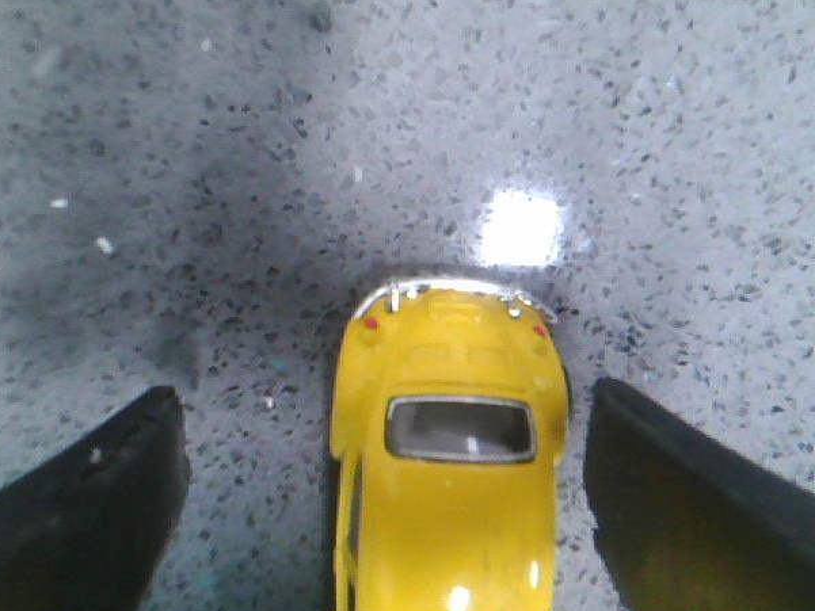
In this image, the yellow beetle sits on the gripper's right.
